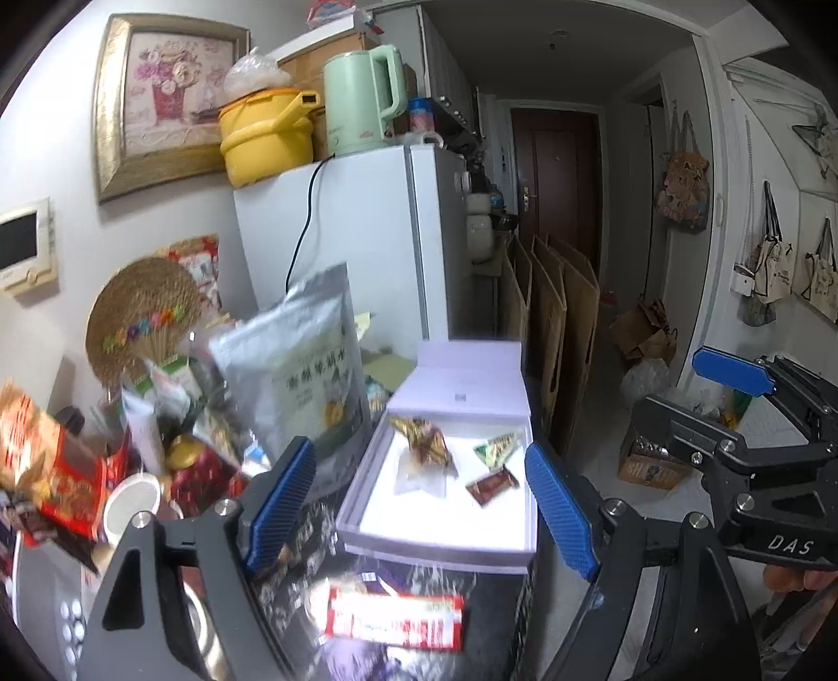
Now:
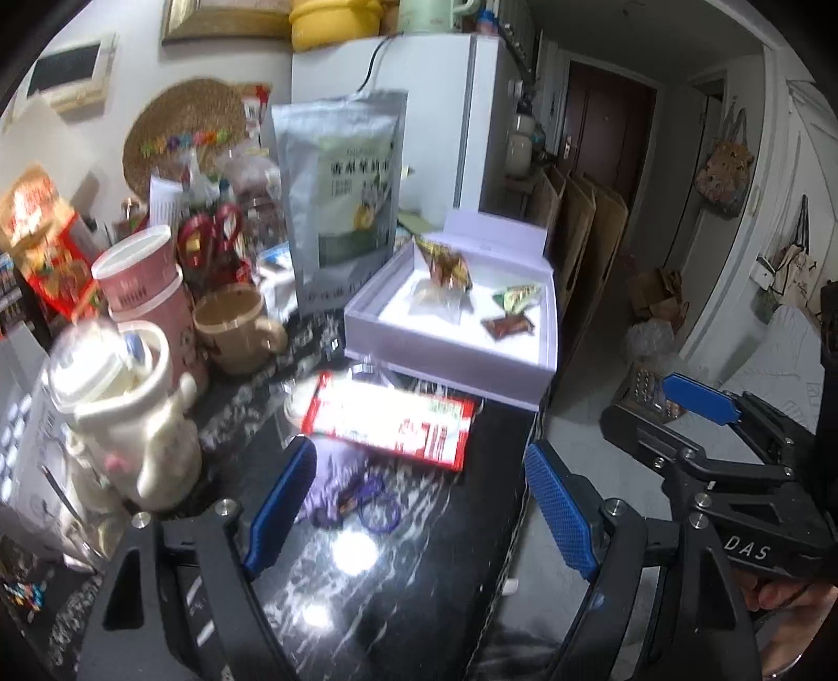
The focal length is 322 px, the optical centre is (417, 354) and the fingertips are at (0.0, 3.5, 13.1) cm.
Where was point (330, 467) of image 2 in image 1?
[354, 662]
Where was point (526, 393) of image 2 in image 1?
[514, 562]
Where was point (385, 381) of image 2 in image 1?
[385, 587]
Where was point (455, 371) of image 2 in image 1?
[447, 557]
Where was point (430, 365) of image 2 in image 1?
[422, 556]
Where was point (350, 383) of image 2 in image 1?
[355, 595]
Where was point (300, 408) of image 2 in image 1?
[319, 614]
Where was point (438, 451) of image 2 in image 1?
[438, 639]
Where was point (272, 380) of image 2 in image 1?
[287, 579]
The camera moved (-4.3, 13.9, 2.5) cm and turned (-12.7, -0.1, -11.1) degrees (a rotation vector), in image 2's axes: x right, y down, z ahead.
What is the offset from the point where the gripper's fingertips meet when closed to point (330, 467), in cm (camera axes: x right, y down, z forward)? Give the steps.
In image 1: (354, 662)
Lens distortion: too large to triangulate
Estimated depth: about 22.4 cm
Right of the camera: about -6.5 cm
Down from the camera: about 8.4 cm
Offset = (right, down, depth) - fingertips = (-6.5, 8.4, 22.4) - (0.0, 3.5, 13.1) = (-6.5, 4.9, 9.3) cm
Between the fingers? no
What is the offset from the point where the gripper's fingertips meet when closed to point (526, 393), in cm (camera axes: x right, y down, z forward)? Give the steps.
In image 1: (514, 562)
Lens distortion: too large to triangulate
Estimated depth: about 31.0 cm
Right of the camera: about 10.9 cm
Down from the camera: about 3.9 cm
Offset = (right, down, depth) - fingertips = (10.9, 3.9, 31.0) - (0.0, 3.5, 13.1) = (10.9, 0.4, 17.9) cm
Between the fingers? no
